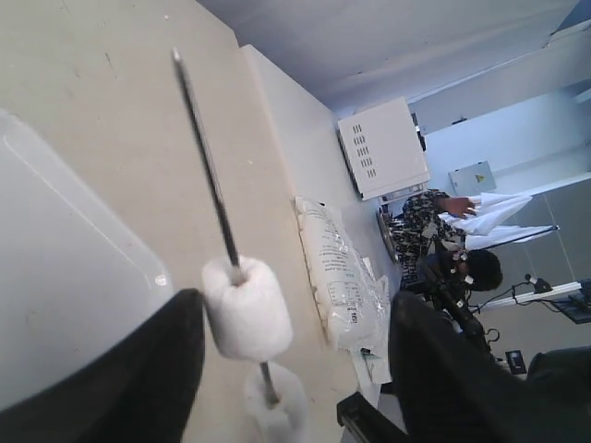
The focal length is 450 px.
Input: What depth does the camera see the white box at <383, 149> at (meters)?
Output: 1.530 m.
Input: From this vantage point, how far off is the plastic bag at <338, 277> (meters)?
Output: 0.752 m.
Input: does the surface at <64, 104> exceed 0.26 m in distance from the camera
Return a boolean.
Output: True
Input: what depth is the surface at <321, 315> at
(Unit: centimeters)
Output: 74.3 cm.
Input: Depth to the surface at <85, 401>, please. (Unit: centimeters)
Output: 6.8 cm.
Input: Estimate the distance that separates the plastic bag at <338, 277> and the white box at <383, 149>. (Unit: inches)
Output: 34.0 in.
